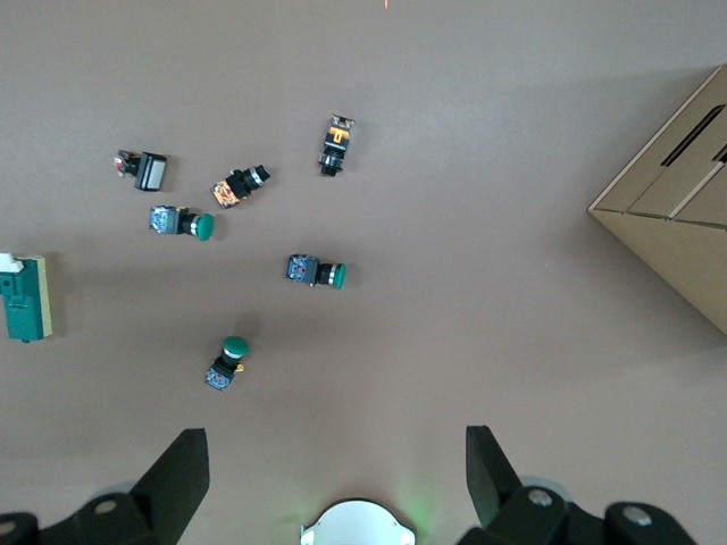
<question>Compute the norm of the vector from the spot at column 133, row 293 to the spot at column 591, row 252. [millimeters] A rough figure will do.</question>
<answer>About 670 mm.</answer>
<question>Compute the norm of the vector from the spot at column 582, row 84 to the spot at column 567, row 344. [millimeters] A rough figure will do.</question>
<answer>About 365 mm.</answer>
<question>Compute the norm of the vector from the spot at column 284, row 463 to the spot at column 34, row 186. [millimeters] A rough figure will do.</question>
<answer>About 556 mm.</answer>
